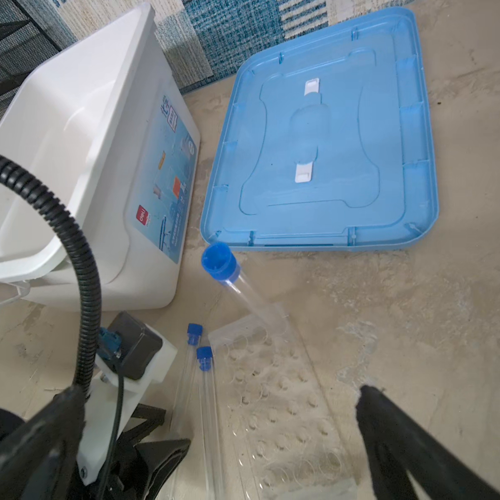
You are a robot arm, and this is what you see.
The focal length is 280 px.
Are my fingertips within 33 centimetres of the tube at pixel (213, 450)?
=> Yes
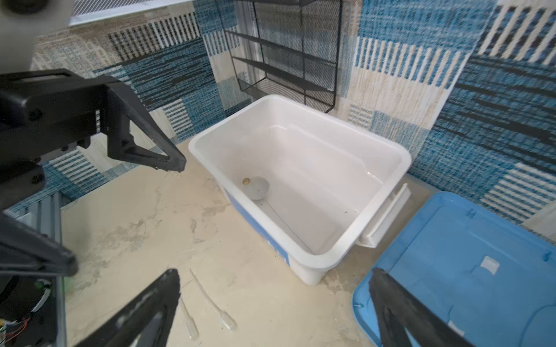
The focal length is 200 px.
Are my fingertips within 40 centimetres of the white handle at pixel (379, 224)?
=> Yes
